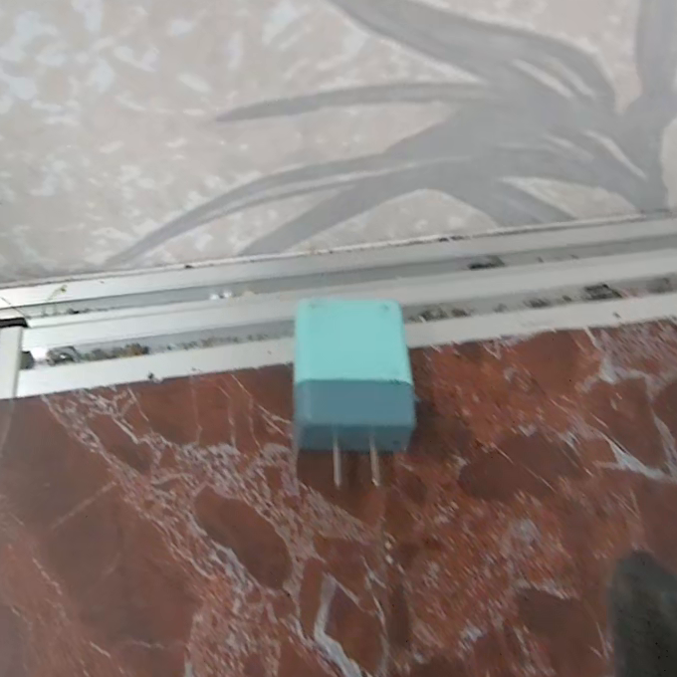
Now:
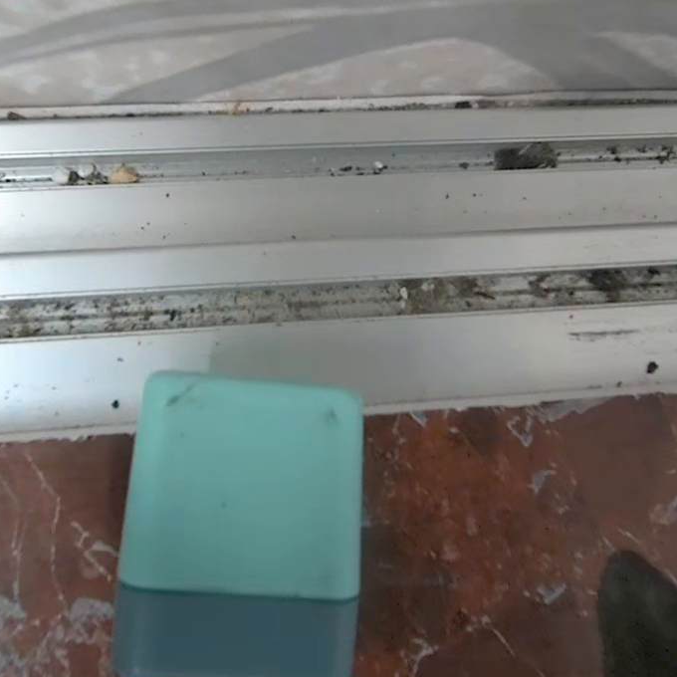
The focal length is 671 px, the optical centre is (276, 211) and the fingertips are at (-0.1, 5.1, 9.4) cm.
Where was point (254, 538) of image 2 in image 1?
[357, 358]
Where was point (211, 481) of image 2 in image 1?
[332, 336]
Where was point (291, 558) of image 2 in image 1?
[376, 364]
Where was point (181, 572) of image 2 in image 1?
[323, 373]
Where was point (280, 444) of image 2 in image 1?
[363, 320]
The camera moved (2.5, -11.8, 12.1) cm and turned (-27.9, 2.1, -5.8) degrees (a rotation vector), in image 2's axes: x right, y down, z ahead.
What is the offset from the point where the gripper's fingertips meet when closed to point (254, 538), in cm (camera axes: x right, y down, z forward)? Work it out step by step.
In image 1: (357, 358)
Lens distortion: small
Corrected for the turn = (357, 358) rotated by (27.9, -2.1, 5.8) degrees = (334, 31)
Shift in y = 31 - 538 = -507 px
Pixels from centre = 31 - 211 = -180 px
Depth = (focal length * move down - pixels from centre * move ahead) / shift = (671 * (-11.8) - (-180) * 12.1) / (-507) = (-7917.8 - (-2178)) / (-507) = -5739.8 / (-507) = 11.3 cm
Right of the camera: about -0.4 cm
Down from the camera: about 5.1 cm
Offset = (right, down, depth) - fingertips = (-0.4, 5.1, 11.3) - (-0.1, 5.1, 9.4) = (-0.3, 0.0, 1.9) cm
Between the fingers? no
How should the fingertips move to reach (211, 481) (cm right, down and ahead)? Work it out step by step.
In image 1: (332, 336)
Lens distortion: small
Corrected for the turn = (332, 336) rotated by (27.9, -2.1, 5.8) degrees = (312, 6)
Shift in y = 6 - 481 = -475 px
Pixels from centre = 6 - 211 = -205 px
Depth = (focal length * move down - pixels from centre * move ahead) / shift = (671 * (-11.8) - (-205) * 12.1) / (-475) = (-7917.8 - (-2480.5)) / (-475) = -5437.3 / (-475) = 11.4 cm
Right of the camera: about -1.1 cm
Down from the camera: about 4.3 cm
Offset = (right, down, depth) - fingertips = (-1.1, 4.3, 11.4) - (-0.1, 5.1, 9.4) = (-1.0, -0.8, 2.0) cm
Between the fingers? no
